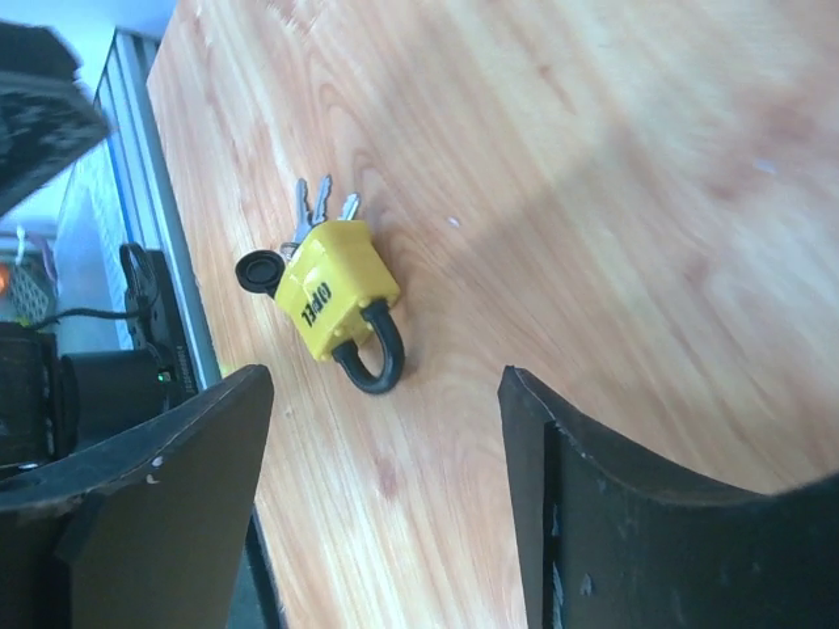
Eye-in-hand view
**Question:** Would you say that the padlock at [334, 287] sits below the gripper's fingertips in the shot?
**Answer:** no

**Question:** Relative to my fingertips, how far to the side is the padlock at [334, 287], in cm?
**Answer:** left by 1.8

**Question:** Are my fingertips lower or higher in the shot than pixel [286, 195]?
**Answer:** lower

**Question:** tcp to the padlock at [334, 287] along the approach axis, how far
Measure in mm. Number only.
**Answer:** 57

